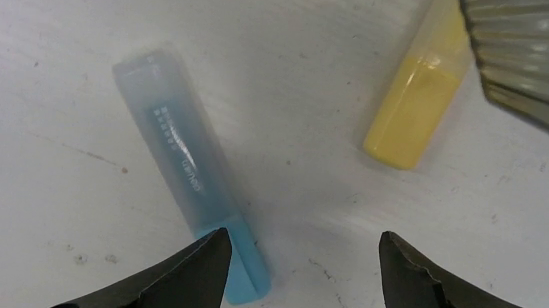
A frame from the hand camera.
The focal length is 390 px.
(1) The blue highlighter located at (190, 171) stays where it is. Does the yellow highlighter located at (420, 101) need to be moved left or right to reach it?
Solution: left
(2) Is the gripper opening of 4.4 centimeters wide enough to fit around the yellow highlighter located at (420, 101)? Answer yes or no.
Solution: yes
(3) Relative to where the blue highlighter located at (190, 171) is in the frame, is the yellow highlighter located at (420, 101) up or down?
Solution: up
